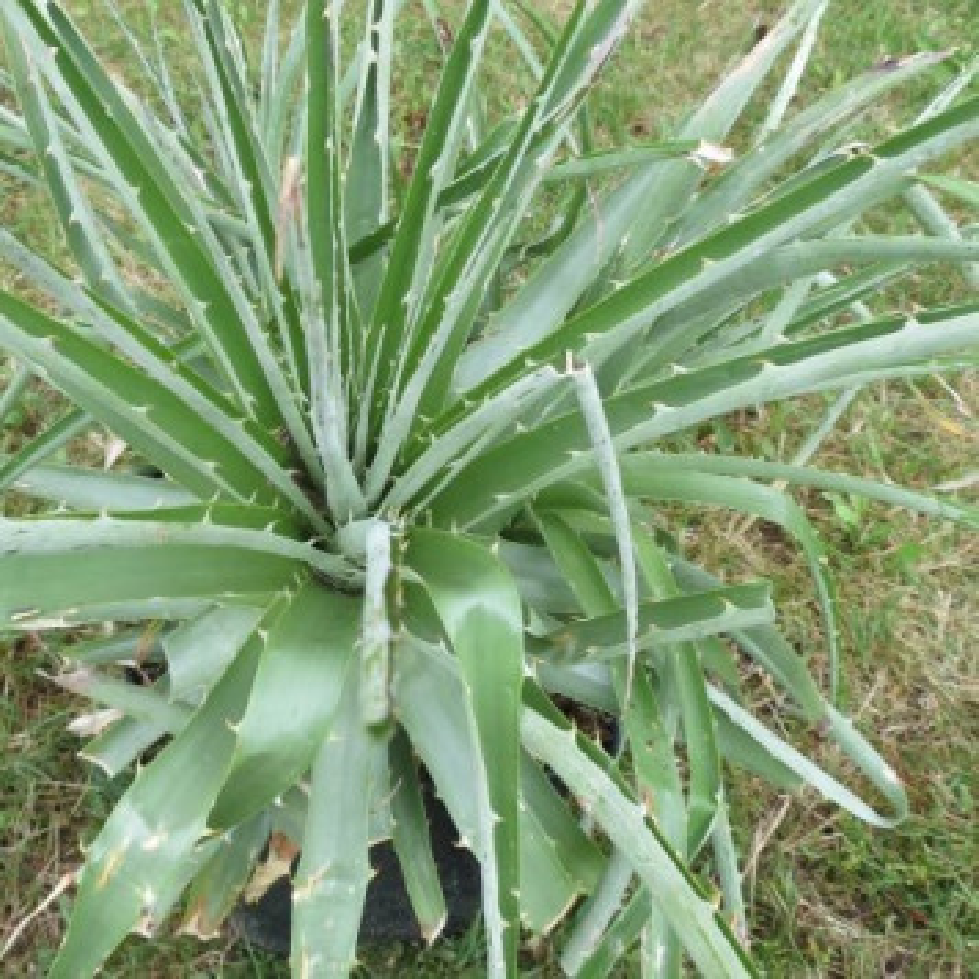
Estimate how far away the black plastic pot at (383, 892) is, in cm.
120.7
